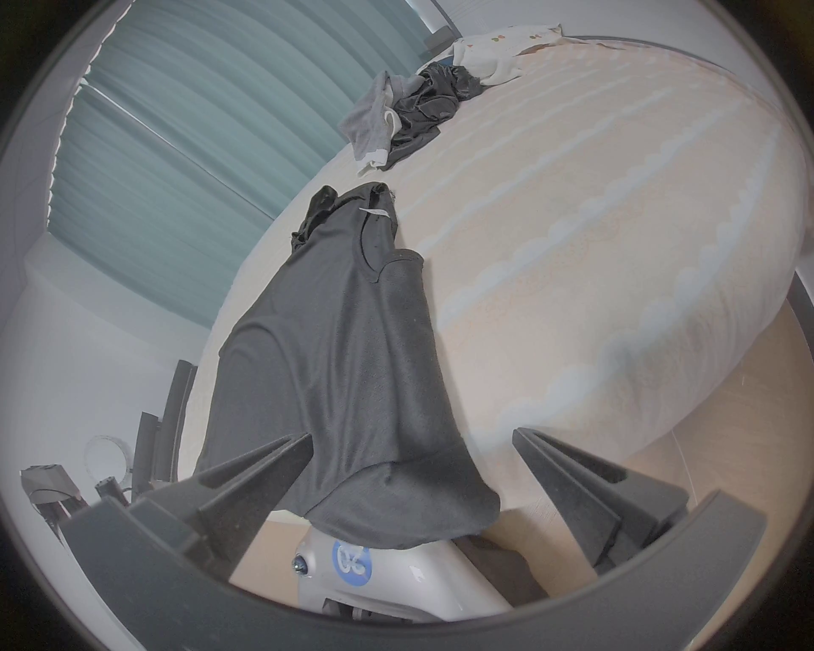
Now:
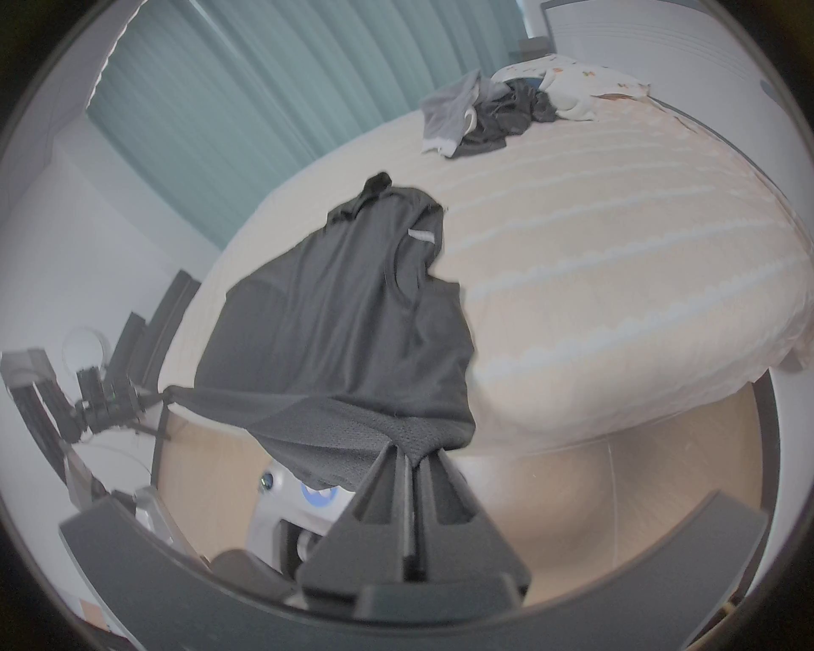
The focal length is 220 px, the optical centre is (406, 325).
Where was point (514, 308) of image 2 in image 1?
[510, 317]
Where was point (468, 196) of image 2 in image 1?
[413, 196]
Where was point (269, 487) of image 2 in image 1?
[304, 571]
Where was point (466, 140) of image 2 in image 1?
[396, 142]
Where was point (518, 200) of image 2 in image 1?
[470, 176]
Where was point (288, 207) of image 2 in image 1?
[254, 273]
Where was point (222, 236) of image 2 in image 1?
[209, 317]
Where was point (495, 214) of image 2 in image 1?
[447, 202]
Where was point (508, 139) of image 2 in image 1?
[440, 126]
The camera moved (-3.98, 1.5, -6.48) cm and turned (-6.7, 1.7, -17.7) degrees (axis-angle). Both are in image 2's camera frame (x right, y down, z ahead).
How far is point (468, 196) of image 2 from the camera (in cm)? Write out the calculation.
Match in image 1: (413, 196)
Lens distortion: too large to triangulate
Estimated depth: about 29.0 cm
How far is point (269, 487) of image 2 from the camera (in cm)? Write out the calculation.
Match in image 1: (304, 571)
Lens distortion: too large to triangulate
Estimated depth: about 36.2 cm
